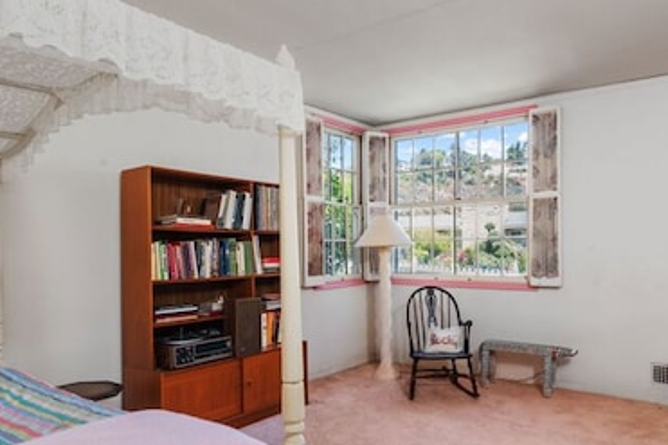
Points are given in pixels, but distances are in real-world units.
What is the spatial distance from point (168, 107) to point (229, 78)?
72 centimetres

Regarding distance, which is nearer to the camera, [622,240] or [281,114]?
[281,114]

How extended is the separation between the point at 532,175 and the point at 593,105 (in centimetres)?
70

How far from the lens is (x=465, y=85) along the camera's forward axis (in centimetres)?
400

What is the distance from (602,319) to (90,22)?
3.91m

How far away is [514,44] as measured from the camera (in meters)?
3.18

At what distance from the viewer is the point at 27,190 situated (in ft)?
9.93

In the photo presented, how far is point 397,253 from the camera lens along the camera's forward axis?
5138 millimetres

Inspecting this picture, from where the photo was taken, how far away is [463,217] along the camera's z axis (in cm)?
478

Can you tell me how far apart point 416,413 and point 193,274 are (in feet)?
5.77

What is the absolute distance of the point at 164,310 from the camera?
320 centimetres

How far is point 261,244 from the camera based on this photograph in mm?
3976

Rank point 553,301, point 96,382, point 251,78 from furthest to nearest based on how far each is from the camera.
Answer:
point 553,301
point 96,382
point 251,78

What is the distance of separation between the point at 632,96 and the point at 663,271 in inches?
52.4

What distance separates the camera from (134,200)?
323 cm

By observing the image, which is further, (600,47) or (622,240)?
(622,240)

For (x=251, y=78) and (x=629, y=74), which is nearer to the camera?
(x=251, y=78)

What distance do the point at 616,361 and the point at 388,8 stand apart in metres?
3.07

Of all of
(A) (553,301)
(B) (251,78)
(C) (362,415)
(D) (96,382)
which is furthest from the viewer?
(A) (553,301)

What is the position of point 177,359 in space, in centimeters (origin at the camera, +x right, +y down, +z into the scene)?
(-90, 80, 308)

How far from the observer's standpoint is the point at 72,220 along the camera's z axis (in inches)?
125

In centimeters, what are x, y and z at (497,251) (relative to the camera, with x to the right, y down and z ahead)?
(149, 26, 457)

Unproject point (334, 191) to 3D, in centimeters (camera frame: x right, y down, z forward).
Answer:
(2, -28, 491)
